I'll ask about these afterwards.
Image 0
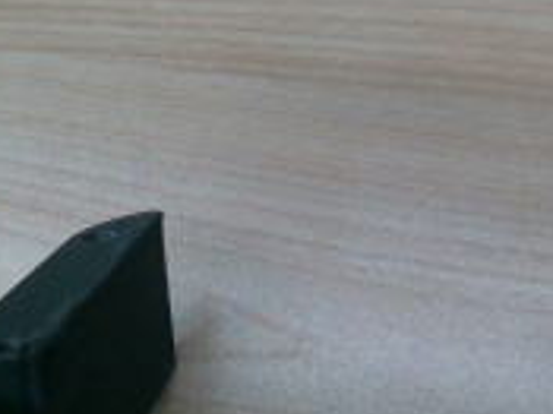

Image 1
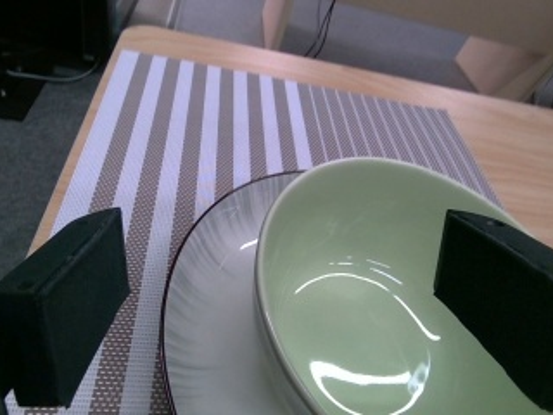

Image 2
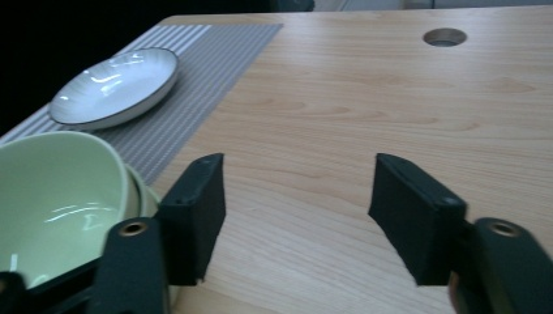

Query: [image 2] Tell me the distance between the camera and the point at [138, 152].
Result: About 12.8 inches.
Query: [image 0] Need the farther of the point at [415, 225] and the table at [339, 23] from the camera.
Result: That would be the table at [339, 23].
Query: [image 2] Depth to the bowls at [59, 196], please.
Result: About 7.2 inches from the camera.
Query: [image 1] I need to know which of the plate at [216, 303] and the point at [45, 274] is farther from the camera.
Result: I'd go with the plate at [216, 303].
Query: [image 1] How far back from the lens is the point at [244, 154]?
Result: About 10.1 inches from the camera.
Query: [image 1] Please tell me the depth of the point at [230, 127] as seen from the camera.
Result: It's roughly 10.6 inches from the lens.
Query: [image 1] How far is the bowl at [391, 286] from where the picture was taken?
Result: I'd say 8.0 inches.
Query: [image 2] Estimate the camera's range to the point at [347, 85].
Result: Maybe 13.1 inches.
